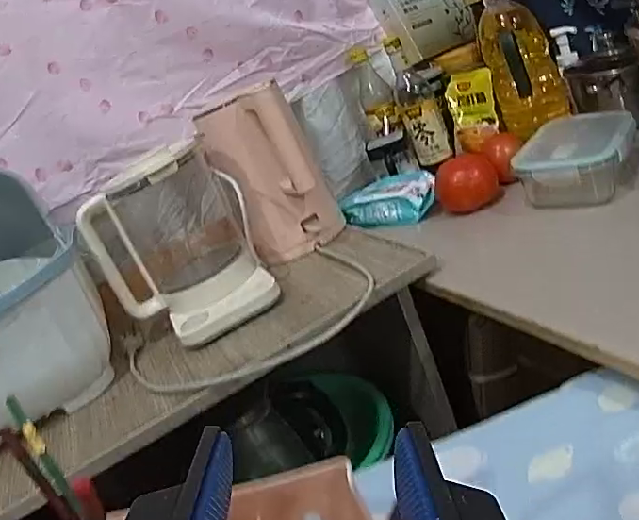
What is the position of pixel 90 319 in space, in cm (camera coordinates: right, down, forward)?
(-27.5, 6.9, 66.5)

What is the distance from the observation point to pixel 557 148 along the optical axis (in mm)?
689

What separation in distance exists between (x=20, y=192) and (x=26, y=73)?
22.0cm

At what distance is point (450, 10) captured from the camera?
1.07 meters

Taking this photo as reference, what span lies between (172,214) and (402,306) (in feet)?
1.00

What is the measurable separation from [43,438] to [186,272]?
0.906 feet

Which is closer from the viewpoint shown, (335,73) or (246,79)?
(246,79)

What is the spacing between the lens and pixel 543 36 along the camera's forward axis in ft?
2.58

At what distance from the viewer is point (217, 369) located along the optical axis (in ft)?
2.03

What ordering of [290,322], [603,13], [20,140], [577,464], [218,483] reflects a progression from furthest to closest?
[603,13] → [20,140] → [290,322] → [577,464] → [218,483]

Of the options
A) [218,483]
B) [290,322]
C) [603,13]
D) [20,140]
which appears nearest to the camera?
[218,483]

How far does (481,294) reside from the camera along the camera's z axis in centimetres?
59.5

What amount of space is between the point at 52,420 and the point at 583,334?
61.5 cm

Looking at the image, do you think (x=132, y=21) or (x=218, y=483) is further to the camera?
(x=132, y=21)

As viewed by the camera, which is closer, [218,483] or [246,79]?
[218,483]

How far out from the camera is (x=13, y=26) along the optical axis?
752mm

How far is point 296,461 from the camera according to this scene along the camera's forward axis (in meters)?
0.79

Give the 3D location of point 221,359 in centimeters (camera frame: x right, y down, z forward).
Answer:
(-10.8, 10.9, 63.7)

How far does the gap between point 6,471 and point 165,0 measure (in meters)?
0.72

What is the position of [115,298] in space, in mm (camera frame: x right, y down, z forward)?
(-270, 49, 740)

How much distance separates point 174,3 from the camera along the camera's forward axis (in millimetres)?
852

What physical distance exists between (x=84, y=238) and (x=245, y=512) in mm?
505

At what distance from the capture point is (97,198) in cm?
68.2
